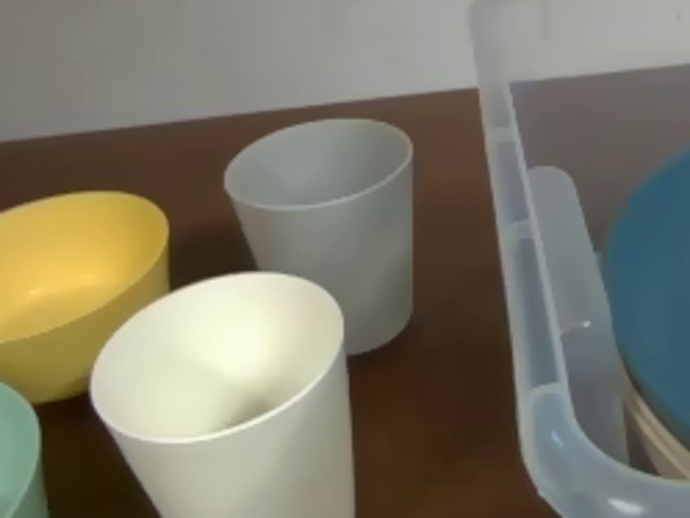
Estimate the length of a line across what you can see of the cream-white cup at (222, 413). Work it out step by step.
Real size ~ 7.2 cm
Edge pixels: (105, 419), (348, 407)
Apparent size = sqrt((348 - 105)**2 + (419 - 407)**2) = 243 px
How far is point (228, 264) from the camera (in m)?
0.466
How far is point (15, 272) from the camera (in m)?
0.448
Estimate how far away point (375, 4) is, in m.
0.597
